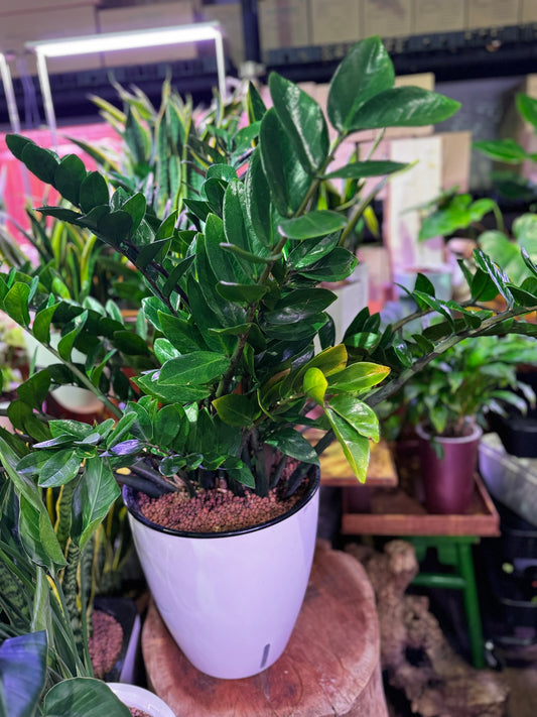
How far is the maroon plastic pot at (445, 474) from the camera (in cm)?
100.9
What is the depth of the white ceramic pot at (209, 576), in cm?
49.0
